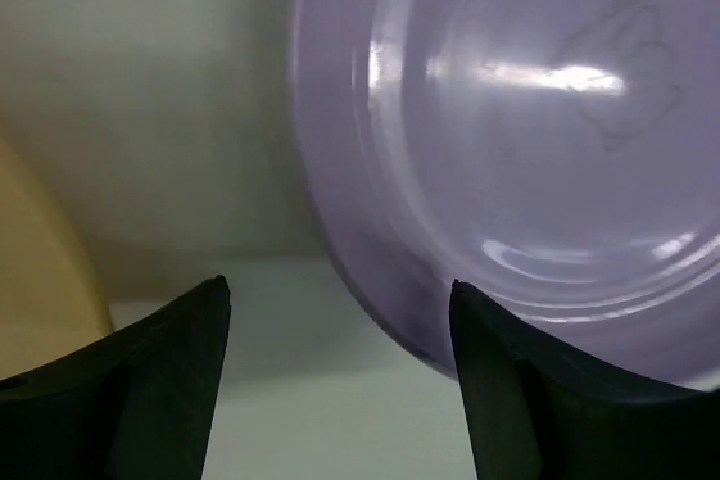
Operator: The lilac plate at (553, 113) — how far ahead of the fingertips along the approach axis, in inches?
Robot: 1.3
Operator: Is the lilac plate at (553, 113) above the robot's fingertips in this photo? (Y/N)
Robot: Y.
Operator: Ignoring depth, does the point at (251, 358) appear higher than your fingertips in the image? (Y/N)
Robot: N.
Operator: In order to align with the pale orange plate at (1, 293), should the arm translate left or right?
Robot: left
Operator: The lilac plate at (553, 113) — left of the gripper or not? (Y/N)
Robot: N.
